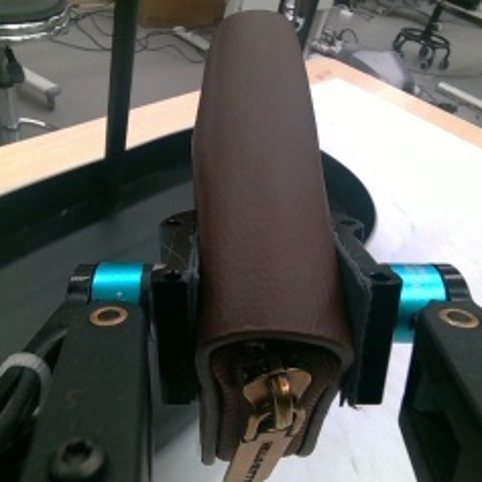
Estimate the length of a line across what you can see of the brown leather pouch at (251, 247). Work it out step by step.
True size: about 2.9 cm
Edge pixels: (199, 248), (335, 247)
Size in the image = sqrt((335 - 199)^2 + (248 - 247)^2) = 136 px
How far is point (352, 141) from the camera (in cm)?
42.8
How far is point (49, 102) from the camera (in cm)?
155.8
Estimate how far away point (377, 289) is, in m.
0.08
